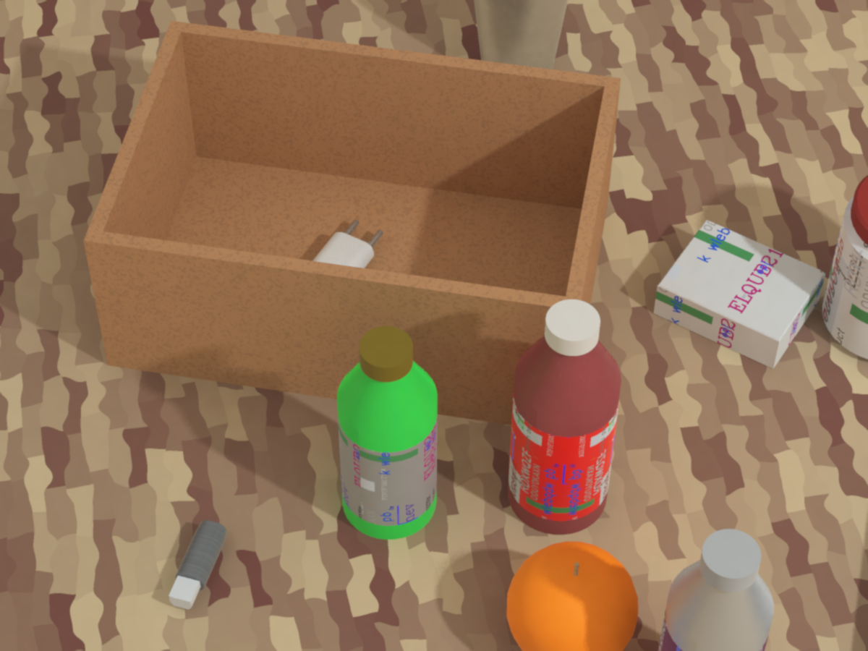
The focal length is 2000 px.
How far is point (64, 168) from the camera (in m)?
1.40
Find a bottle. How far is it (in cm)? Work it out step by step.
Location: (720, 599)
Opposite edges: (669, 589), (769, 589)
Apparent span = 769 - 669 = 100 px
Real span ~ 5.2 cm
Depth = focal length * real span / apparent span = 2000 * 5.2 / 100 = 104.0 cm
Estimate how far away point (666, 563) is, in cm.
119.5
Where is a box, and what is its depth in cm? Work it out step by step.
Location: (739, 293)
Opposite edges: (674, 262), (803, 322)
Apparent span = sqrt((803 - 674)**2 + (322 - 262)**2) = 142 px
Real span ~ 9.2 cm
Depth = focal length * real span / apparent span = 2000 * 9.2 / 142 = 129.6 cm
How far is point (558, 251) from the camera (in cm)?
135.1
